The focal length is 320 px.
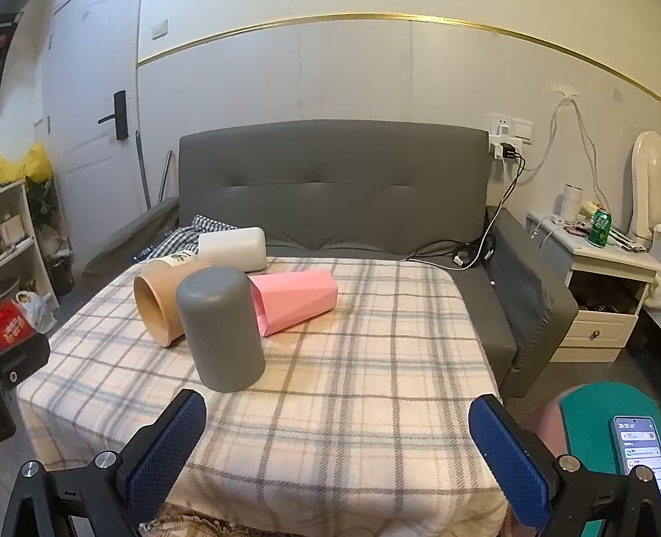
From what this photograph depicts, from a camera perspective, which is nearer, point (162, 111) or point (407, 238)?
point (407, 238)

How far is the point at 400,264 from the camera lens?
1.667 ft

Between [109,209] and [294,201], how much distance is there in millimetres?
1133

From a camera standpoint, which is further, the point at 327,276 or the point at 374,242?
the point at 374,242

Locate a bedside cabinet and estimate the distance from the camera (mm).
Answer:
(596, 286), 956 mm

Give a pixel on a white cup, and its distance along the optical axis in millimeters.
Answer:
(234, 249), 459 millimeters

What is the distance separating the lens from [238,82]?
40.94 inches

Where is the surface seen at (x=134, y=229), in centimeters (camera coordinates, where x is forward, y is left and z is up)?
(97.2, 69.8, 15.5)

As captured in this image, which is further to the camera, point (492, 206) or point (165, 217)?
point (165, 217)

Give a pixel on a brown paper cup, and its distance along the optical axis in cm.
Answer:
[160,303], 28.9 cm

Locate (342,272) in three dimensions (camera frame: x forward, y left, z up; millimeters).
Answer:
(486, -18, -6)

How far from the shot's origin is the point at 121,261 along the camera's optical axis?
0.91 m

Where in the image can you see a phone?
[642,450]

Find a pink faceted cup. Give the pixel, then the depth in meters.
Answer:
(296, 299), 0.338 meters

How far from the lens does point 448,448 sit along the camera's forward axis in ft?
0.67

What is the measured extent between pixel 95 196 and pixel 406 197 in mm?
1622

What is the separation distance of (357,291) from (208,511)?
325 millimetres

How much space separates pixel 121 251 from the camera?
35.91 inches

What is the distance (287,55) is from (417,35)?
468mm

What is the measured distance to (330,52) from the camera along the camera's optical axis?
0.94 meters

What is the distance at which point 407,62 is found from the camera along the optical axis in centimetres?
91.6

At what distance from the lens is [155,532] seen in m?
0.26
